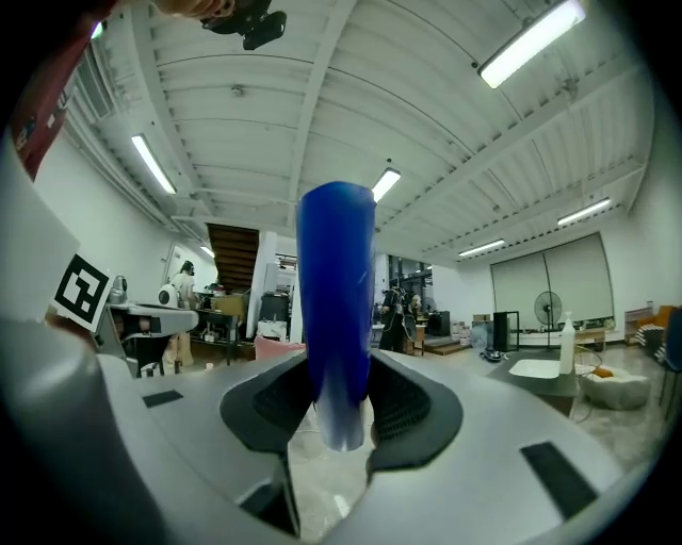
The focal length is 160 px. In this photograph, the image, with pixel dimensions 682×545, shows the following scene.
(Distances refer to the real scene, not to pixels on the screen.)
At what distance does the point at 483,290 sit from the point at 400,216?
3.671 meters

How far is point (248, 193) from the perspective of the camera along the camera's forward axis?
220.3 centimetres

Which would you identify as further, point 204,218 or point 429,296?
point 429,296

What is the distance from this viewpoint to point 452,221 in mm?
2877

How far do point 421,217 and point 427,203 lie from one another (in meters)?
0.750

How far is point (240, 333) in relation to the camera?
2.819m

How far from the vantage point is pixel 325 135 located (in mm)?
1483

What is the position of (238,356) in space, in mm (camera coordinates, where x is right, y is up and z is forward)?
(-1969, -1631, 2466)

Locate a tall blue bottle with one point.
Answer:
(336, 286)

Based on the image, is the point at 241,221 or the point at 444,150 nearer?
the point at 444,150

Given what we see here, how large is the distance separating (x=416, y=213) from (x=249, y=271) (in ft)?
14.548

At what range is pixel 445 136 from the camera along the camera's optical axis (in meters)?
1.281

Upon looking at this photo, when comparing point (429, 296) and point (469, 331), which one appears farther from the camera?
point (429, 296)

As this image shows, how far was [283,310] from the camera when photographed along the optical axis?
3.139m

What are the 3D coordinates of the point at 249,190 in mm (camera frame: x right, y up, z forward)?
(-1614, 1351, 2375)

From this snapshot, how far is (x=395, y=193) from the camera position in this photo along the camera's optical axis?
7.706 feet

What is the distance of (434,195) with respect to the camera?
6.756 feet

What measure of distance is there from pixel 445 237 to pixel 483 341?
3.138 metres
